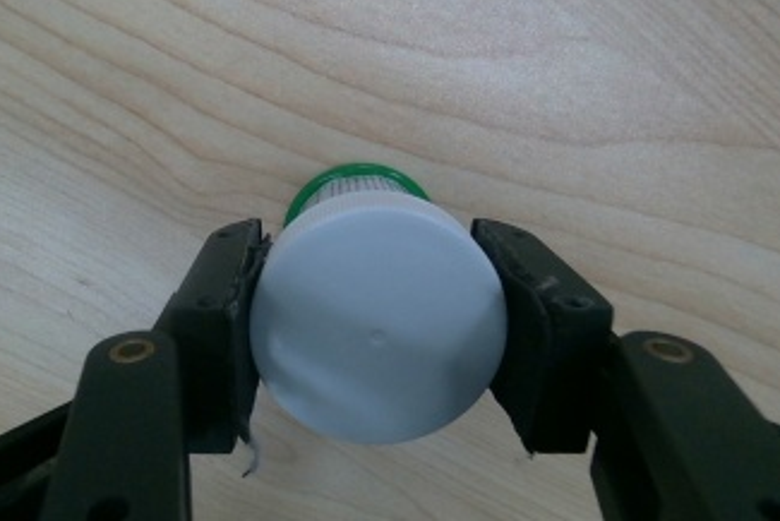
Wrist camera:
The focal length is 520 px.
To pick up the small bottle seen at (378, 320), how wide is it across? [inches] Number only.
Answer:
1.6
